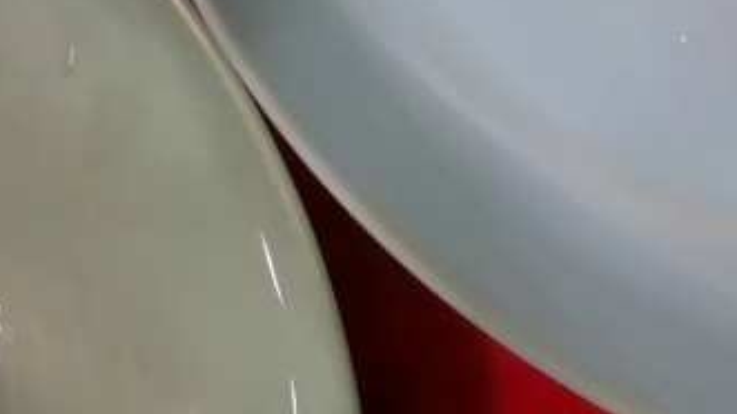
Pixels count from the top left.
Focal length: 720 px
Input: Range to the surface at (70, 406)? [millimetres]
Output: About 111 mm from the camera.
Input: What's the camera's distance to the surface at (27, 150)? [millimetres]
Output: Roughly 104 mm from the viewpoint.
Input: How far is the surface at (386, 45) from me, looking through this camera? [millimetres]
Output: Depth: 84 mm.
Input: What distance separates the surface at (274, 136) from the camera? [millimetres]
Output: Its depth is about 93 mm.
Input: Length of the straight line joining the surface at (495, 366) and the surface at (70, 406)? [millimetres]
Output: Close to 66 mm.
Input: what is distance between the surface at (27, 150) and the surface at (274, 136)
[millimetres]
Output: approx 40 mm
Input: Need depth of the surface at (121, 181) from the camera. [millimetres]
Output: I'd say 101 mm.
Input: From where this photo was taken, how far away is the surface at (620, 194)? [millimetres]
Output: Maybe 83 mm.
